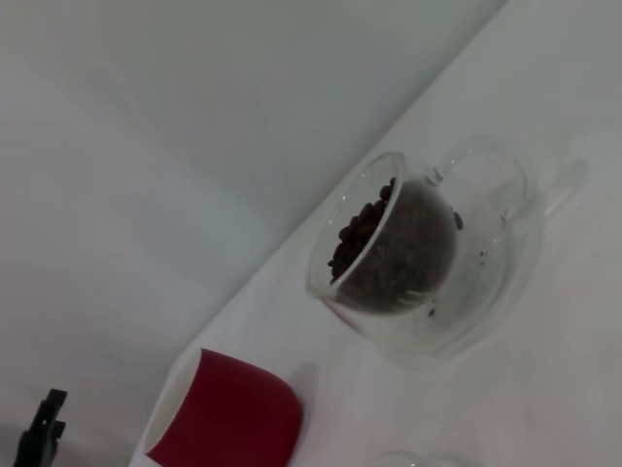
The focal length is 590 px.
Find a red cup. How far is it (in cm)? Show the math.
Pixel: (227, 413)
Endpoints: (162, 400), (293, 444)
Apparent size = √((293 - 162)² + (444 - 400)²) = 138 px
Actual size ≈ 10.0 cm
Depth = focal length · actual size / apparent size = 590 · 10.0 / 138 = 42.8 cm
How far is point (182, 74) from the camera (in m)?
0.624
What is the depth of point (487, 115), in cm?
42.0
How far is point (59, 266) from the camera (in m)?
0.870
